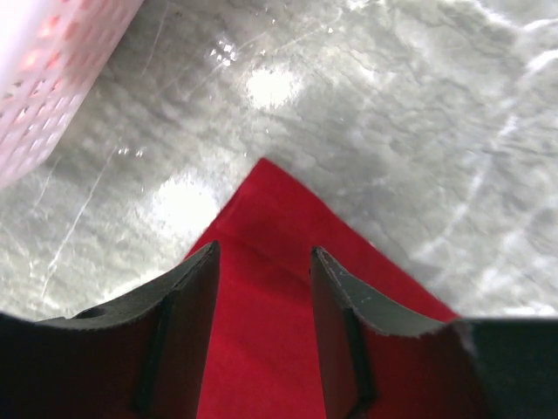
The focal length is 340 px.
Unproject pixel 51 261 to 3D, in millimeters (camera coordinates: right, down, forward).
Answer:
(-130, 28, 193)

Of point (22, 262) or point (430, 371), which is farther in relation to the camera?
point (22, 262)

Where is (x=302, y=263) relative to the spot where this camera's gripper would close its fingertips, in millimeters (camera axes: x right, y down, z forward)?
(19, 10, 35)

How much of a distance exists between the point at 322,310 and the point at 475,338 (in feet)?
0.274

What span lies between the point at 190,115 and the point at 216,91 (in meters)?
0.018

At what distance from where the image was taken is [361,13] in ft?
0.507

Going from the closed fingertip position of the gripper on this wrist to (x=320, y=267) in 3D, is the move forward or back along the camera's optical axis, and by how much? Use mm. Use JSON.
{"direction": "back", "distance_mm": 32}

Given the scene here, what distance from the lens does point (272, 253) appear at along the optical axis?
18.4 cm

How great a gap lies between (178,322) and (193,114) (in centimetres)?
11.1

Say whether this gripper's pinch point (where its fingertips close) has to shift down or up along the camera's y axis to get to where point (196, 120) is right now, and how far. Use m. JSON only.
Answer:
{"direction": "up", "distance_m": 0.063}

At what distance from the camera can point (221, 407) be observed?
211 mm

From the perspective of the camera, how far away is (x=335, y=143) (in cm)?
17.0

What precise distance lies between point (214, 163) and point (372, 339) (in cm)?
13.8

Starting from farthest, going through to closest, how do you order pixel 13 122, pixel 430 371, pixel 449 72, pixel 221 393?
pixel 221 393 > pixel 449 72 > pixel 13 122 > pixel 430 371

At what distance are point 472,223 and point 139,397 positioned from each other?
0.172 metres

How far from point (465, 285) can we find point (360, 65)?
0.426 ft

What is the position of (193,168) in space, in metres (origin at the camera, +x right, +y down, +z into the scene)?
(-0.043, -0.022, 0.176)

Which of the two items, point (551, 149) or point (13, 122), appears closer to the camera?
point (13, 122)

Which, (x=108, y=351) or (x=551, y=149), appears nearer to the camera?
(x=108, y=351)

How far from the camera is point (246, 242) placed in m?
0.183

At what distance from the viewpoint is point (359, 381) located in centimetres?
6.2

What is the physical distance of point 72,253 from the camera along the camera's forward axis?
19.1 centimetres

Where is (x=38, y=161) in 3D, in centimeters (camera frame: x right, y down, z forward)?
(-11.2, -2.4, 15.8)

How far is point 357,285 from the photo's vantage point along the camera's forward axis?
0.097 meters

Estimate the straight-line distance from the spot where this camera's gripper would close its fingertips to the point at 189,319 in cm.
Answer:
5.4

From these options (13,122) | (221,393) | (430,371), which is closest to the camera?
(430,371)

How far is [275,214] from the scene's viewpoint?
17.8cm
